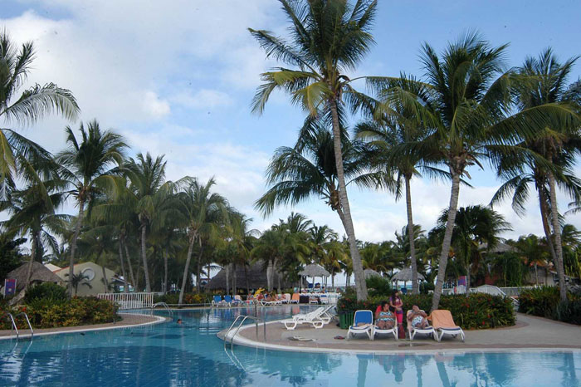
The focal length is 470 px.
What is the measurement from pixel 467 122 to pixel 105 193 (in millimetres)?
15058

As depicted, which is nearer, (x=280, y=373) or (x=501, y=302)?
(x=280, y=373)

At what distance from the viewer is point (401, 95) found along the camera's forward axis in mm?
12734

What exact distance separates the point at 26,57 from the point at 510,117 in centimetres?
1473

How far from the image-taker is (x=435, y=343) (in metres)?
11.1

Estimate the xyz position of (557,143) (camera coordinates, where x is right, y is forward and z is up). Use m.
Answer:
(9.48, 16.56, 1.78)

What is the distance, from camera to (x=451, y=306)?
45.3 feet

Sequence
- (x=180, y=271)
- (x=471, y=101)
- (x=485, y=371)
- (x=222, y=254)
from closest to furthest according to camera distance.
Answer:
1. (x=485, y=371)
2. (x=471, y=101)
3. (x=222, y=254)
4. (x=180, y=271)

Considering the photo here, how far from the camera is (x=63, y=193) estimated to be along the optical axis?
1964 cm

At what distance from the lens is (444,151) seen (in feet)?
45.7

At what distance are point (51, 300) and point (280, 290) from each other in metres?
26.3

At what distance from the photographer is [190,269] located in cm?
4522

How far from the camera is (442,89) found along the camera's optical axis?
1386 cm

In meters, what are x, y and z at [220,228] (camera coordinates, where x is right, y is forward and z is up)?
(-4.56, 30.30, -2.29)

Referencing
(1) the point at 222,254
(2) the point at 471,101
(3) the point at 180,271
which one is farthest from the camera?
(3) the point at 180,271

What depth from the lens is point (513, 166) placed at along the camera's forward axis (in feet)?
48.7

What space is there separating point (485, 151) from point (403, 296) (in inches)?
207

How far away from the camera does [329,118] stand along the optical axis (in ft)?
55.0

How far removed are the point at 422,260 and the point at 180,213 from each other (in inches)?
952

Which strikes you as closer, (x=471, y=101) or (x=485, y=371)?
(x=485, y=371)

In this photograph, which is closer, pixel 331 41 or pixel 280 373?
pixel 280 373

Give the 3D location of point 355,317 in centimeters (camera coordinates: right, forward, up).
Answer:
(180, 1288, -343)

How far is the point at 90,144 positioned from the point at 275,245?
19.6 m
